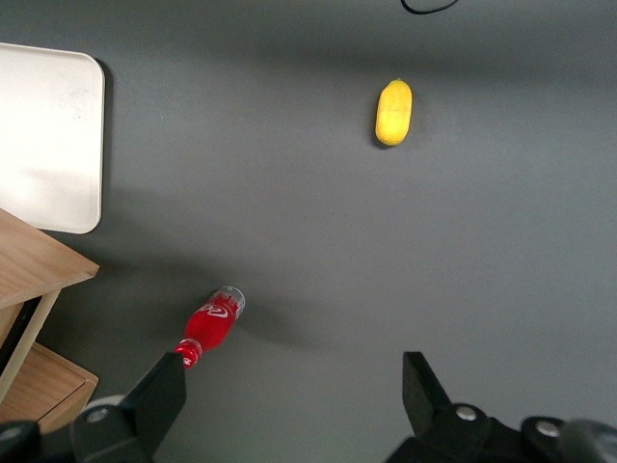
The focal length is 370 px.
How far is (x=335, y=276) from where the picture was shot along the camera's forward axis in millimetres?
586

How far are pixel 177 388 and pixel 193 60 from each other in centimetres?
52.4

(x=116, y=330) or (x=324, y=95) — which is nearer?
(x=324, y=95)

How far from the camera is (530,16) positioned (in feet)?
1.699

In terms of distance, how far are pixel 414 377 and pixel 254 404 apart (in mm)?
579

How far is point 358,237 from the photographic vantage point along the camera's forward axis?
0.575 metres

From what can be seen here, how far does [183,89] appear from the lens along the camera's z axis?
0.548 metres

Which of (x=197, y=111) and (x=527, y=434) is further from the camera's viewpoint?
(x=197, y=111)

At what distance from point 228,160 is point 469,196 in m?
0.370

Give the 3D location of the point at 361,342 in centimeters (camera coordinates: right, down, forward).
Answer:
(7.8, 18.0, 60.3)

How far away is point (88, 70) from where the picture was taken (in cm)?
54.7

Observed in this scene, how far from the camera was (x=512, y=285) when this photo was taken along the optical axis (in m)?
0.581

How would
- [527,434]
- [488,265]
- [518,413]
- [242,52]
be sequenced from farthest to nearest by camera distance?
[518,413] > [488,265] > [242,52] > [527,434]

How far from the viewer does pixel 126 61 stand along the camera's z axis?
543 millimetres

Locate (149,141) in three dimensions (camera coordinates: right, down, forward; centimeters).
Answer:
(-24.8, -13.8, 56.2)

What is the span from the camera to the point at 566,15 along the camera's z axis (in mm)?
517

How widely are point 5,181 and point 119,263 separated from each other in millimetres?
215

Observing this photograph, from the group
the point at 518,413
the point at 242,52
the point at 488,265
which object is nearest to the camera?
the point at 242,52

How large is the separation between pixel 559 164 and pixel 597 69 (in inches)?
5.46

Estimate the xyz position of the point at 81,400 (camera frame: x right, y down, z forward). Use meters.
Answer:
(-0.369, 0.269, 0.586)

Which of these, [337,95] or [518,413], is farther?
[518,413]

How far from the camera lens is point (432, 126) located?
0.546m

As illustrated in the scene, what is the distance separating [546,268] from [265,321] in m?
0.450
